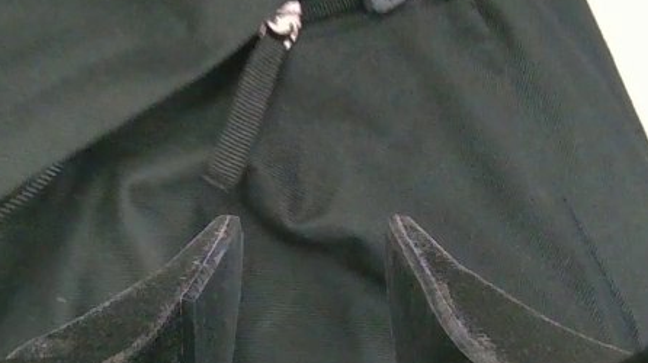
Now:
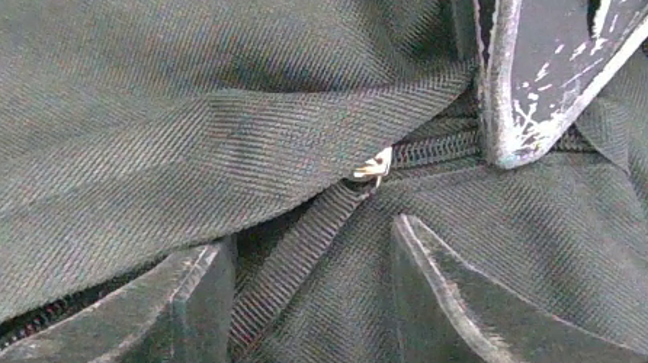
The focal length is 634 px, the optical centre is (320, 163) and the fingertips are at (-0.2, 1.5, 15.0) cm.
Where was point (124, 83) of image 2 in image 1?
out of view
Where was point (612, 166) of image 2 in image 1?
[460, 0]
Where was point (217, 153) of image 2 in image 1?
[175, 29]
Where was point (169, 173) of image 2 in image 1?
[144, 48]
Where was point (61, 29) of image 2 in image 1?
out of view
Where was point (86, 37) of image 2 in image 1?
out of view
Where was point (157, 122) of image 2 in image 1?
[127, 17]
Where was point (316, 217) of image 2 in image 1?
[259, 66]
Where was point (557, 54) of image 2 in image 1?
out of view
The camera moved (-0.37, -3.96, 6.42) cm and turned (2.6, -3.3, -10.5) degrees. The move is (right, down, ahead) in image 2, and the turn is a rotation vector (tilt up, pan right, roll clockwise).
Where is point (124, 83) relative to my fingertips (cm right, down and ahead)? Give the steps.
In image 1: out of view, so can't triangulate
Depth by eye ≈ 16.9 cm
Right of the camera = (x - centre x) * depth / focal length = (124 - 320) * 16.9 / 634 = -5.2 cm
Down from the camera = (y - centre y) * depth / focal length = (83 - 163) * 16.9 / 634 = -2.1 cm
From the fingertips = (right, down, depth) - fingertips = (-5.2, -2.1, 16.9) - (-0.2, 1.5, 15.0) = (-5.0, -3.6, 1.9) cm
If I closed now, would that point be between the fingertips? no
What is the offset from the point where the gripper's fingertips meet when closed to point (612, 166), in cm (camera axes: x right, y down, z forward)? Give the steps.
In image 1: (460, 0)
Lens distortion: small
Without the rotation = (460, 0) rotated by (-2.6, 3.3, 10.5) degrees = (522, 60)
Parallax in y = 60 - 166 = -106 px
Pixels from centre = 60 - 163 = -103 px
Depth = (focal length * move down - pixels from centre * move ahead) / parallax = (634 * (-3.96) - (-103) * 6.42) / (-106) = (-2510.64 - (-661.26)) / (-106) = -1849.38 / (-106) = 17.4 cm
Right of the camera = (x - centre x) * depth / focal length = (612 - 320) * 17.4 / 634 = 8.0 cm
Down from the camera = (y - centre y) * depth / focal length = (166 - 163) * 17.4 / 634 = 0.1 cm
From the fingertips = (right, down, depth) - fingertips = (8.0, 0.1, 17.4) - (-0.2, 1.5, 15.0) = (8.2, -1.4, 2.4) cm
If I closed now, would that point be between the fingertips? no
